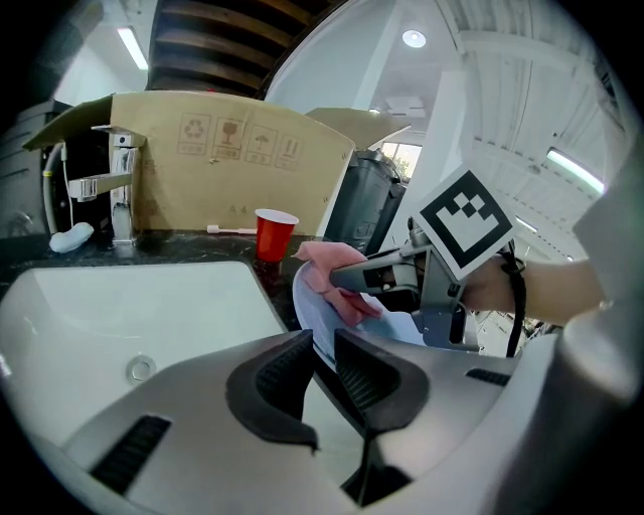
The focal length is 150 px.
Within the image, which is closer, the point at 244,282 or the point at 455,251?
the point at 455,251

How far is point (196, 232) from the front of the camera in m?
0.25

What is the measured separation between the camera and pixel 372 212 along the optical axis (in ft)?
3.45

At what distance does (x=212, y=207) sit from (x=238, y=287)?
19.1cm

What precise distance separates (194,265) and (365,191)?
95.8 cm

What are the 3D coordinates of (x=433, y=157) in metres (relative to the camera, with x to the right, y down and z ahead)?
(0.874, -0.794, 0.928)

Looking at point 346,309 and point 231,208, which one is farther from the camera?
point 231,208

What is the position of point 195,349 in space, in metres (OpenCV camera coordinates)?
(-0.114, 0.083, 0.098)

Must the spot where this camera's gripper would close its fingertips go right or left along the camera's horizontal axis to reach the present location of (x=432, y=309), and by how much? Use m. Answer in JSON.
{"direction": "right", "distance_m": 0.091}

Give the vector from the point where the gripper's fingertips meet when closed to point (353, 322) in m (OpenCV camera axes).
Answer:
(0.031, 0.033, 0.077)

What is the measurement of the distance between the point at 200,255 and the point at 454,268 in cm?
31.5

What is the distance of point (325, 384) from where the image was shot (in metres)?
0.11

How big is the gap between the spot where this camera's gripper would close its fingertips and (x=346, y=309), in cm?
8.6

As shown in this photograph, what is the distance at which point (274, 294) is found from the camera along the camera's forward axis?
192 millimetres

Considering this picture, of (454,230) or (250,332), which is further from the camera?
(250,332)

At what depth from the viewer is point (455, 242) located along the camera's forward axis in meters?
0.09

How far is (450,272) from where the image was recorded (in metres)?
0.10

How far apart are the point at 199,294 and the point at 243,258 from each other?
0.327ft

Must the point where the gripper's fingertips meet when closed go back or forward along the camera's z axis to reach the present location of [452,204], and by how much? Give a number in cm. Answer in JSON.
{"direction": "back", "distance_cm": 2.7}

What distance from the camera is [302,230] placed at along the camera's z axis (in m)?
0.44

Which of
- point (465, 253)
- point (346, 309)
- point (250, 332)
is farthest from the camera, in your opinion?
point (346, 309)

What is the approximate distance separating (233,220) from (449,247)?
0.37 meters

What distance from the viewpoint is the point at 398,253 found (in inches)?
5.33

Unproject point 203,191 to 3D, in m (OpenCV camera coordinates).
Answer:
(-0.228, -0.123, 0.230)

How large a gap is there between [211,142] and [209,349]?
1.001ft

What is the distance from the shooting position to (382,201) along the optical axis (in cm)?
110.8

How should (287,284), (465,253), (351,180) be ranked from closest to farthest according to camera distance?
1. (465,253)
2. (287,284)
3. (351,180)
